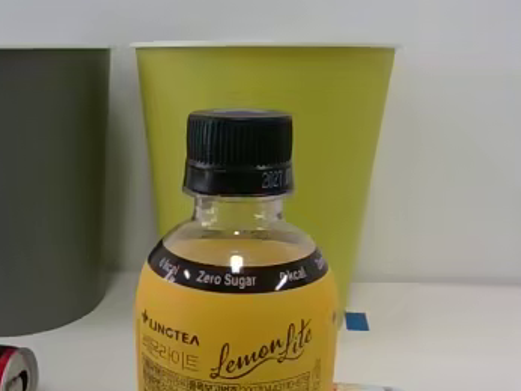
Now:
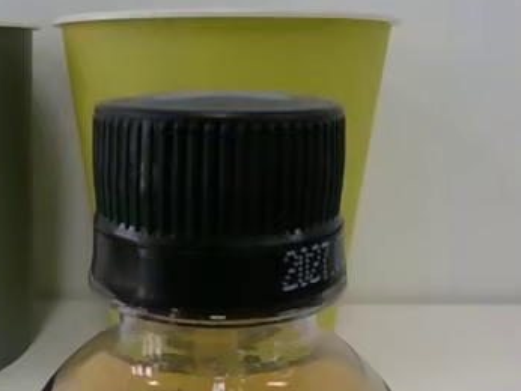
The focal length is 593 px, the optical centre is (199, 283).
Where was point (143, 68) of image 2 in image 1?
[198, 82]
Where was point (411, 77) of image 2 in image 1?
[422, 88]
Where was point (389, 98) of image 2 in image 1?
[403, 106]
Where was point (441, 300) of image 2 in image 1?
[450, 281]
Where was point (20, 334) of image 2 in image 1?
[91, 294]
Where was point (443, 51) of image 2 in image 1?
[450, 67]
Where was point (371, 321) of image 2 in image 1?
[385, 296]
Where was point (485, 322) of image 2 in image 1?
[486, 300]
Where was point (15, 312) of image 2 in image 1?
[89, 275]
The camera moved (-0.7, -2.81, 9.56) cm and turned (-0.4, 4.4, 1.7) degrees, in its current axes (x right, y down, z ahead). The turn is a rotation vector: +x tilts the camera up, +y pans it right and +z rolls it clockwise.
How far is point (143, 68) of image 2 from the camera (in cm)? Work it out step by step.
In image 1: (198, 82)
Lens distortion: small
Corrected for the turn = (198, 82) rotated by (0.4, -4.4, -1.7) degrees = (146, 77)
Disparity in y = 77 - 68 = 9 px, too small to triangulate
Estimated depth ≈ 29.2 cm
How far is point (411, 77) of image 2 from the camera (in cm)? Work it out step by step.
In image 1: (422, 88)
Lens distortion: small
Corrected for the turn = (422, 88) rotated by (0.4, -4.4, -1.7) degrees = (366, 83)
Disparity in x = 366 - 411 = -45 px
Pixels from centre = 366 - 199 = 167 px
Depth = (focal length · move right - pixels from centre · move ahead) / disparity = (593 · (-0.7) - 167 · 9.56) / (-45) = (-415.1 - 1596.52) / (-45) = -2011.62 / (-45) = 44.7 cm
